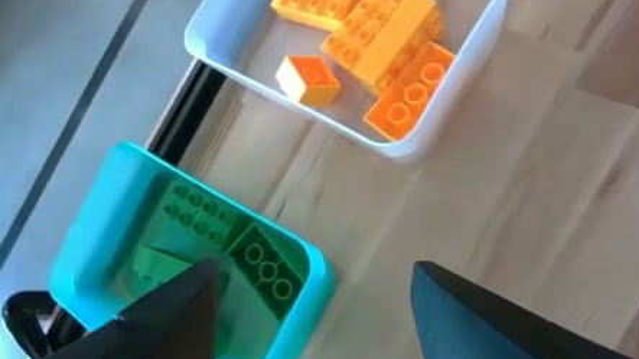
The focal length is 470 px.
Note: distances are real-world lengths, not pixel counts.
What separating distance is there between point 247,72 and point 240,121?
0.041m

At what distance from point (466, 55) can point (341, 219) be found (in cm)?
12.9

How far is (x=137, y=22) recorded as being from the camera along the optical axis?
1761 mm

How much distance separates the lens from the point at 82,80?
180.6cm

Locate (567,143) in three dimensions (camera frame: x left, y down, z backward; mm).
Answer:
(-143, -20, -284)

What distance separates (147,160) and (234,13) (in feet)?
0.439

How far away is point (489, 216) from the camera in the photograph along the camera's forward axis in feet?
0.945

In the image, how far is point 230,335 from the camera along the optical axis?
1.084ft

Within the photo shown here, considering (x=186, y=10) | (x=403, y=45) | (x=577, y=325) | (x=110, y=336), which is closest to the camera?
(x=110, y=336)

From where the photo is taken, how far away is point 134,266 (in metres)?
0.371

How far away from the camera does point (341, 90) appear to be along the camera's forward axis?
346 millimetres

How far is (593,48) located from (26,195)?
78.22 inches

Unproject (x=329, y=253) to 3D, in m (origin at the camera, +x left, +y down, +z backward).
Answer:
(-0.006, 0.051, -0.319)

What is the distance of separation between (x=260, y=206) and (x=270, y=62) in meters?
0.117

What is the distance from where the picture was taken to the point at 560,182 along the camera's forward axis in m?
0.279

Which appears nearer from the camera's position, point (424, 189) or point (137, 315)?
point (137, 315)

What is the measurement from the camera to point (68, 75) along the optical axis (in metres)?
1.846

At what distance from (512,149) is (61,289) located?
324 millimetres

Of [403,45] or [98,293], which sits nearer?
[403,45]

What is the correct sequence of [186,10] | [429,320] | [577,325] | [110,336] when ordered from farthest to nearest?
1. [186,10]
2. [577,325]
3. [429,320]
4. [110,336]

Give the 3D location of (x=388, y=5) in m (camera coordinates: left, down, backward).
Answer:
(-0.046, -0.117, -0.324)

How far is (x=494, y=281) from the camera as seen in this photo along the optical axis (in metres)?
0.278
